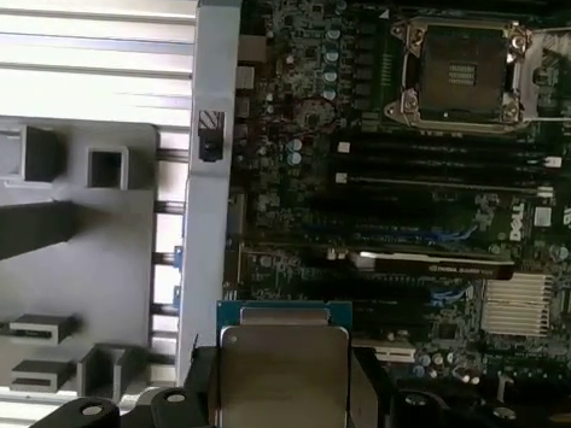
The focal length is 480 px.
### Compute the norm of the vector from pixel [376, 277] to pixel [345, 69]. [millimeters]
149

### Find the cpu. Give the pixel, then the depth in millimeters. (Use "None" if it's out of view.)
[283, 376], 158 millimeters

